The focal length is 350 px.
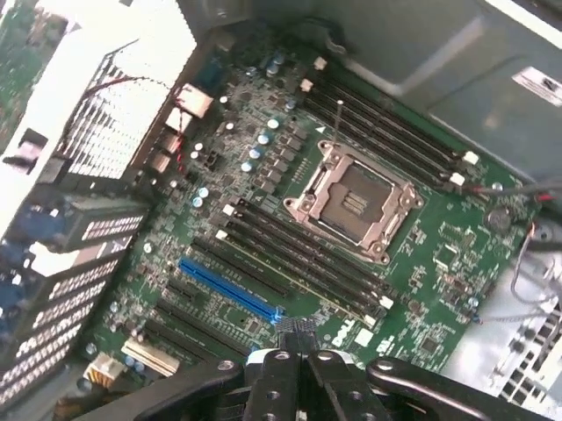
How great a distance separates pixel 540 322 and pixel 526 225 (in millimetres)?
90

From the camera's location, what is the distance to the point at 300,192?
0.293 m

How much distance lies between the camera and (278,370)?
0.094m

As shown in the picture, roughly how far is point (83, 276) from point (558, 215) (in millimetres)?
397

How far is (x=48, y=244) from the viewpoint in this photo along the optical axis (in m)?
0.182

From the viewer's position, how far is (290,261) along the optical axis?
29.4 cm

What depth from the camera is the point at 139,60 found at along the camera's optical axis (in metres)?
0.191

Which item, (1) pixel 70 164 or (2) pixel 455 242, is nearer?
(1) pixel 70 164

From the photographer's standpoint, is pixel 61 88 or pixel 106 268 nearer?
pixel 61 88

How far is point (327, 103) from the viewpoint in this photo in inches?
11.27

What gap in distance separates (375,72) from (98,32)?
0.688 ft

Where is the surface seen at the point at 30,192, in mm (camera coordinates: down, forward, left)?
(-9, 141, 103)

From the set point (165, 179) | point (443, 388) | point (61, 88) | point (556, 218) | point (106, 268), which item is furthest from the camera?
point (556, 218)

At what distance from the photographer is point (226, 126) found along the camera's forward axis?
277 mm

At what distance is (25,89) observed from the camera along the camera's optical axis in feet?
0.838

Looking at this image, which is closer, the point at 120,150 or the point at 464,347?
the point at 120,150

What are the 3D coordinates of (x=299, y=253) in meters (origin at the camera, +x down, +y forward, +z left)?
(0.033, 0.293, -0.017)

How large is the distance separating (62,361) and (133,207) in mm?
148

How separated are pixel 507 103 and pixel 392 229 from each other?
123mm

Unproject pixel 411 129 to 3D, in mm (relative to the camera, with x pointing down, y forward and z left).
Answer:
(-71, 288, -110)

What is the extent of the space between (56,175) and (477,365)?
1.166ft

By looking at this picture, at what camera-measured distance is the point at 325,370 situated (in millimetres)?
96

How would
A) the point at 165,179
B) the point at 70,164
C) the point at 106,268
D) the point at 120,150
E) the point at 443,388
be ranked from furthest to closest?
the point at 165,179 > the point at 106,268 > the point at 120,150 > the point at 70,164 > the point at 443,388
